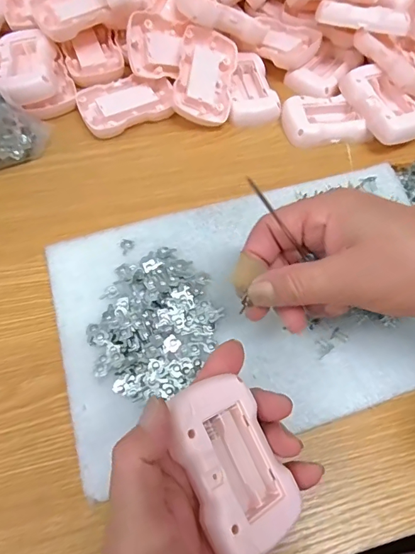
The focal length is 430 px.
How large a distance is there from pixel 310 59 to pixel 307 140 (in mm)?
98

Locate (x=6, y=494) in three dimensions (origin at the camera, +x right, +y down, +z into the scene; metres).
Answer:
(-0.125, 0.136, 0.266)

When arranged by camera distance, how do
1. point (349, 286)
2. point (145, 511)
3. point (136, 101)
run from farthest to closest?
point (136, 101), point (349, 286), point (145, 511)

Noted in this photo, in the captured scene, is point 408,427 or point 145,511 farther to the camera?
point 408,427

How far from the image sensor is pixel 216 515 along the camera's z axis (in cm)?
20.6

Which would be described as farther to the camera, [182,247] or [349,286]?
[182,247]

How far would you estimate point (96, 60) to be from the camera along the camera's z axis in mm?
426

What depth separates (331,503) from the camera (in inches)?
10.63

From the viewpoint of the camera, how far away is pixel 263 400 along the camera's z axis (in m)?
0.24

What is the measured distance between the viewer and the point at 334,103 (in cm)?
41.8

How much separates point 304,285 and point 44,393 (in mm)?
193

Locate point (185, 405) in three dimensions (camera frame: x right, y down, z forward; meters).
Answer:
(-0.011, 0.065, 0.217)

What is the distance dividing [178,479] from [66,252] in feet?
0.62

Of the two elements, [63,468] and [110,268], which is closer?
[63,468]

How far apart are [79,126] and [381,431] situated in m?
0.36

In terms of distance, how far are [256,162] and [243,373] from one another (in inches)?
7.66

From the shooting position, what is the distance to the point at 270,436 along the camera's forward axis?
0.23m

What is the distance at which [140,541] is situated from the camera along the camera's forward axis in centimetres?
17.7

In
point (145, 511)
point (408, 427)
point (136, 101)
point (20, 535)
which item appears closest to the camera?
point (145, 511)

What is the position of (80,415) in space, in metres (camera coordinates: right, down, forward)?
(-0.082, 0.090, 0.275)

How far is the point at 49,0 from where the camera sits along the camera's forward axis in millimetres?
409

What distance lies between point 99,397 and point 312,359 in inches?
5.84

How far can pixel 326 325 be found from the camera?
30.8cm
